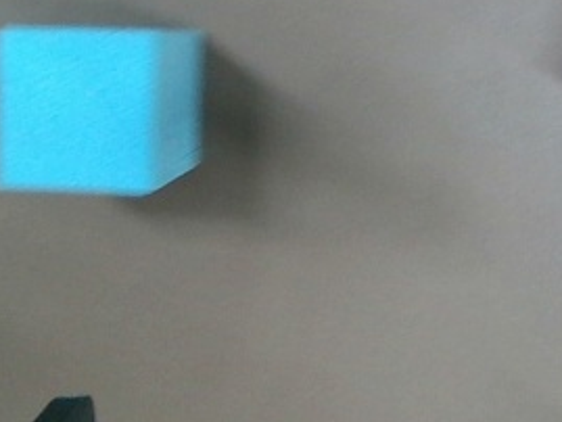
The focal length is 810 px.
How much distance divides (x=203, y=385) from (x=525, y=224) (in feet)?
0.524

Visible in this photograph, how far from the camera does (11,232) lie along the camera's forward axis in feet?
1.252

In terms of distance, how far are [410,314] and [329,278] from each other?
0.039 meters

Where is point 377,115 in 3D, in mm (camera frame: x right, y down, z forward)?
(41, -41, 341)

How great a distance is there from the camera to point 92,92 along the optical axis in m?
0.299

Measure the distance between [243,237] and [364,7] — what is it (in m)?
0.113

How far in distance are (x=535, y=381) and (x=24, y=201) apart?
239 mm

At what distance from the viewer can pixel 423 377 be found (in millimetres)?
360

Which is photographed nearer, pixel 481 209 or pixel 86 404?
pixel 86 404

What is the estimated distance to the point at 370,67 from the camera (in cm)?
33.7

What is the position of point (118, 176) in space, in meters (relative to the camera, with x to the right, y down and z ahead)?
(-0.058, -0.013, 0.304)

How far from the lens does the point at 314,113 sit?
34.6 cm

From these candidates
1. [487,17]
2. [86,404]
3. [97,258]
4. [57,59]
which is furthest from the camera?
[97,258]

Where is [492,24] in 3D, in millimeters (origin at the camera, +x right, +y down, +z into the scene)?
(88, -78, 323)

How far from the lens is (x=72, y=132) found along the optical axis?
304 millimetres

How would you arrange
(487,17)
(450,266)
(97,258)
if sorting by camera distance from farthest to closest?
(97,258) > (450,266) > (487,17)

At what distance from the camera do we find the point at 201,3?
1.132 feet

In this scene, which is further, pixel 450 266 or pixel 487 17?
pixel 450 266

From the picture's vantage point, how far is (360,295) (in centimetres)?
35.8

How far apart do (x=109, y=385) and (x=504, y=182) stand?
0.199 m

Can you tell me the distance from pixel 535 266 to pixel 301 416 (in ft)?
0.405

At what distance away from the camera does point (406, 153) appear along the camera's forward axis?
0.342 meters

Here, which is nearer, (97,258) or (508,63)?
(508,63)
